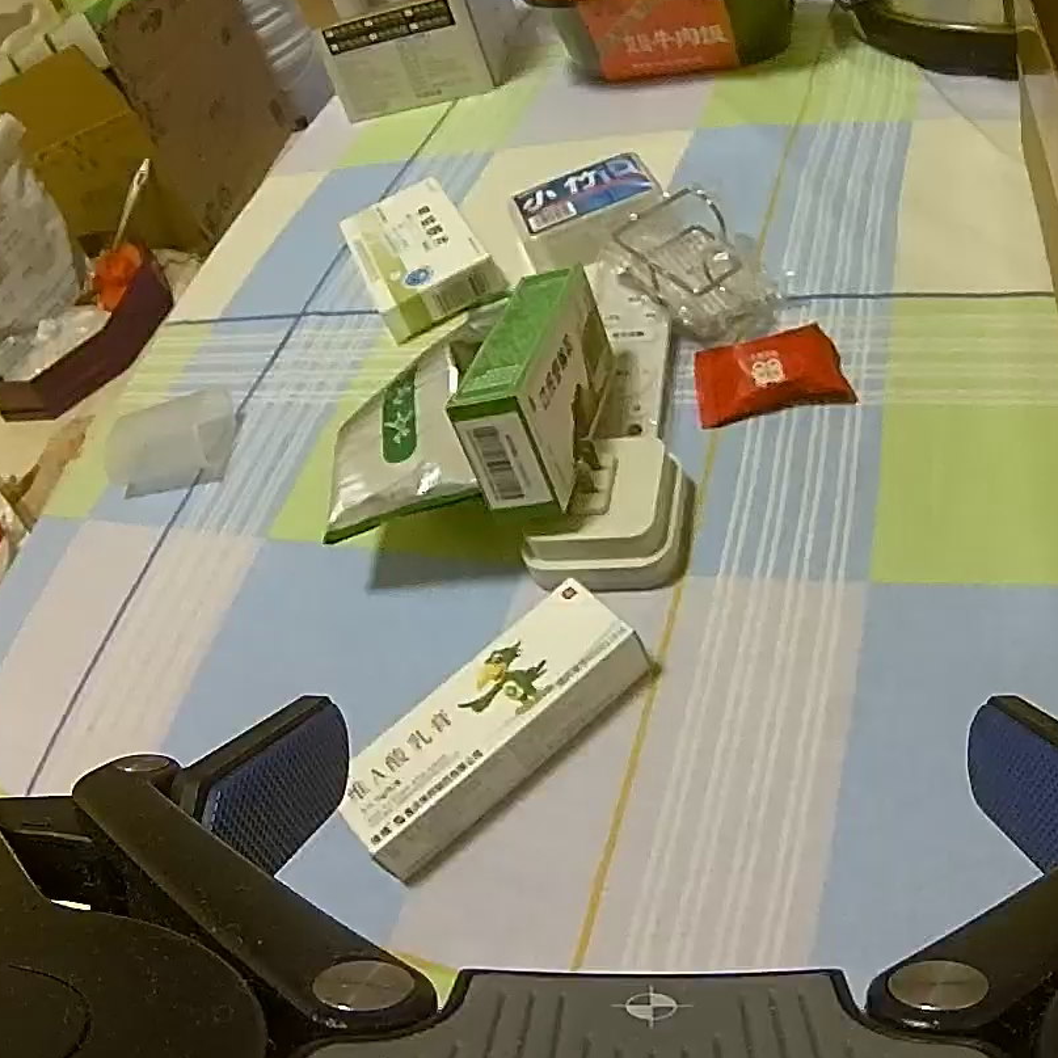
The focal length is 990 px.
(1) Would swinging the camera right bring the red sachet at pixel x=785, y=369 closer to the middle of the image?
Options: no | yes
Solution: yes
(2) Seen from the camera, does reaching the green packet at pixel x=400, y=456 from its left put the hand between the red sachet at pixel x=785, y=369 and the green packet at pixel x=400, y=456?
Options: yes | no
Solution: no
